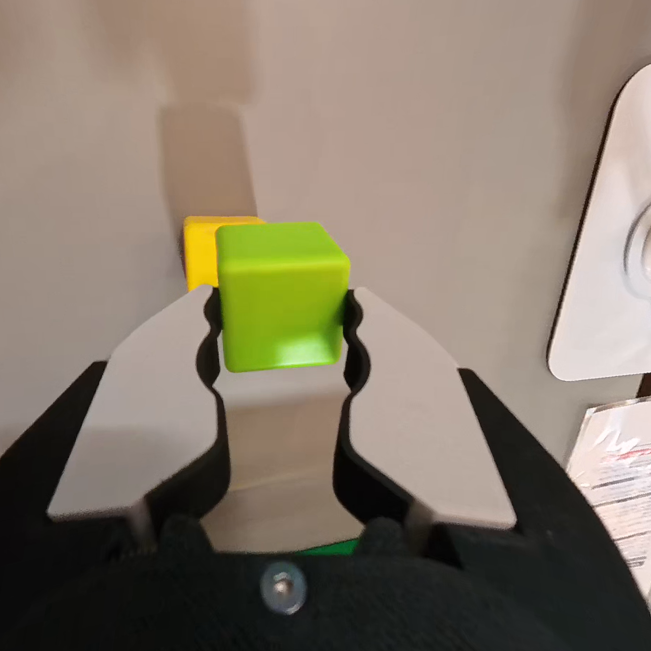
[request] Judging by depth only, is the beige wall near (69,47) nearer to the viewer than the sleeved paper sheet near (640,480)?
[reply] Yes
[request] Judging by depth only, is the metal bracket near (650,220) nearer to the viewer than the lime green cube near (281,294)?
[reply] No
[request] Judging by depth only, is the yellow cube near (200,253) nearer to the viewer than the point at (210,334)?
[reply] No
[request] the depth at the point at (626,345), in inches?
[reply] Roughly 14.0 inches
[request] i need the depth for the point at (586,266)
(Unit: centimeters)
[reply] Roughly 31.1 centimeters
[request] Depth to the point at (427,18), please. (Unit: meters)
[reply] Roughly 0.215 meters
